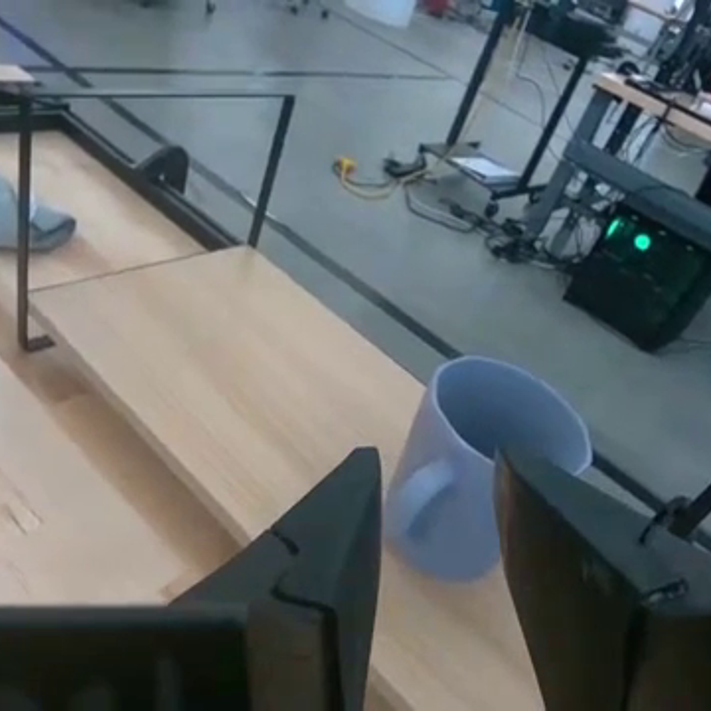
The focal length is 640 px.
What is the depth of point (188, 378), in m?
0.41
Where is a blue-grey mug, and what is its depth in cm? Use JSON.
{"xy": [488, 407], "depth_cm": 36.1}
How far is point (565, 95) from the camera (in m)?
3.20
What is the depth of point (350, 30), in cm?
543.6
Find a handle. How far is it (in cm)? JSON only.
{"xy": [423, 486], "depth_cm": 29.1}
